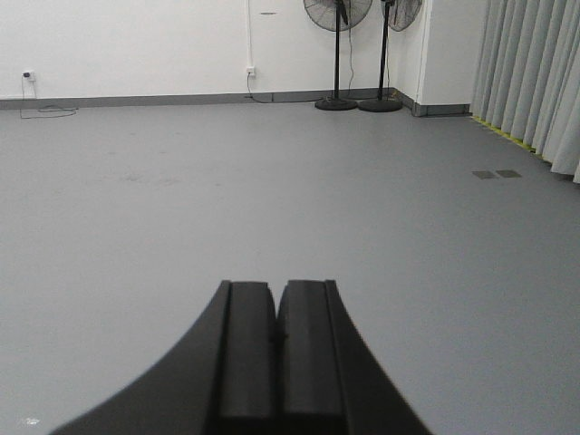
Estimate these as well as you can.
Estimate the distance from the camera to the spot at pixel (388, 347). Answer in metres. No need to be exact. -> 1.4 m.
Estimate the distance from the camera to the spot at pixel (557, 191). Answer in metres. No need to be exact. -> 2.3 m.
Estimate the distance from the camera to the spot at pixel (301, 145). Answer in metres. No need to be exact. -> 3.2 m.
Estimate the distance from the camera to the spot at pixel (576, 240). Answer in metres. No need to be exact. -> 1.9 m.
